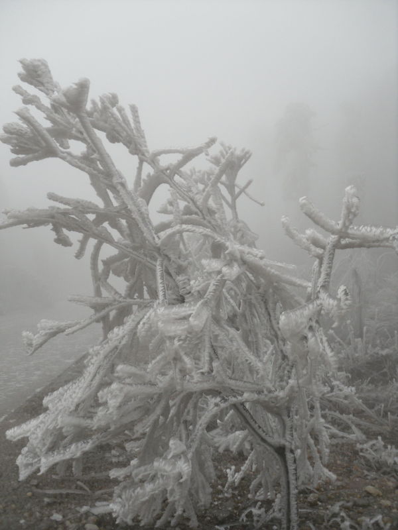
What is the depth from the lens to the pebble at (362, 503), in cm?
122.9
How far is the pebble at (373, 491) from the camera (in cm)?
133.0
